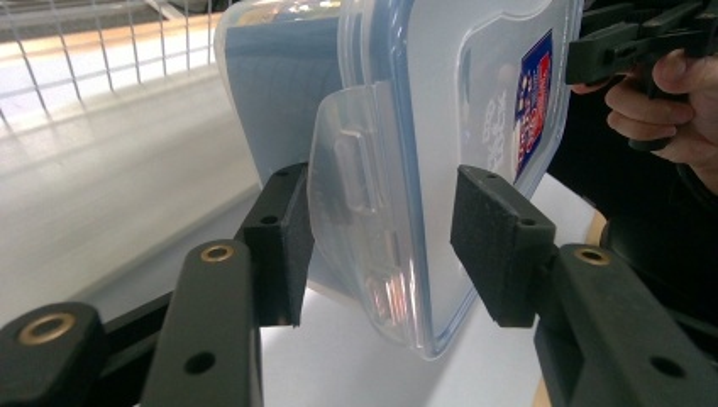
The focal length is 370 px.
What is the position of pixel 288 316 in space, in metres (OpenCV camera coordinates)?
(-0.016, 0.026, 0.084)

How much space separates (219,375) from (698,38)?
268 mm

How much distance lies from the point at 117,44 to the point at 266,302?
1.297 feet

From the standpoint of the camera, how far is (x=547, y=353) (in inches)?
2.86

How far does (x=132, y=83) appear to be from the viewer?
33.1cm

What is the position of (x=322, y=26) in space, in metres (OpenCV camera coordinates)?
(-0.009, -0.048, 0.100)

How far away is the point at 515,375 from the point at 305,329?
0.169 metres

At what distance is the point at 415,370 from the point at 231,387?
23.9 cm

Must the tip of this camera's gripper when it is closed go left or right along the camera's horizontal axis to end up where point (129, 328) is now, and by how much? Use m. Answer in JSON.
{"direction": "left", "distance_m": 0.053}

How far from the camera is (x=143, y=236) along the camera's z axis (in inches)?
9.43

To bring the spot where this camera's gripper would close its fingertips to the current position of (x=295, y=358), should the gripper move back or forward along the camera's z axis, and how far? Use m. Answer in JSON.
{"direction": "forward", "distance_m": 0.125}

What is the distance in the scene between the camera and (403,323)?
0.429ft

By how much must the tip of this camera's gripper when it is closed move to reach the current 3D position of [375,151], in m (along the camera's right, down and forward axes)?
(-0.006, -0.020, -0.013)

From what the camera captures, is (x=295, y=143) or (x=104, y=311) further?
(x=104, y=311)

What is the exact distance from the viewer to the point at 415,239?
11.2 cm

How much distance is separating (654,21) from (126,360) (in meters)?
0.274

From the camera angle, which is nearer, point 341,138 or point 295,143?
point 341,138

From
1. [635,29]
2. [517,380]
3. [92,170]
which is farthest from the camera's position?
[517,380]

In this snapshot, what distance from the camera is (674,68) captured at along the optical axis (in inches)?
8.13

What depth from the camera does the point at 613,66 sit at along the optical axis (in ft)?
0.657

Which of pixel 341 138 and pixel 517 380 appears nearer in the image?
pixel 341 138

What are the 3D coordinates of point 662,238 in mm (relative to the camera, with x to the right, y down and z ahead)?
(337, 39, 400)

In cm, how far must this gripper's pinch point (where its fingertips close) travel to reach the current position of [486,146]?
7.7

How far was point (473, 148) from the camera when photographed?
149 mm

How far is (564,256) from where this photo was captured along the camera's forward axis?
71 mm

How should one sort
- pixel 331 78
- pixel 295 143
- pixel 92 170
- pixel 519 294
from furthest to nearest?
1. pixel 92 170
2. pixel 295 143
3. pixel 331 78
4. pixel 519 294
